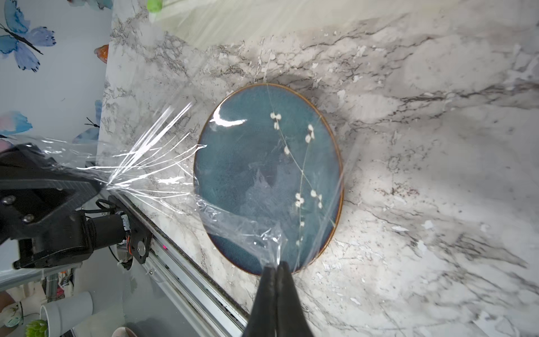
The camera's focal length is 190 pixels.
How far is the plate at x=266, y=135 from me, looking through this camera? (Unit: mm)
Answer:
230 mm
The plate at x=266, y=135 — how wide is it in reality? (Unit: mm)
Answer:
199 mm
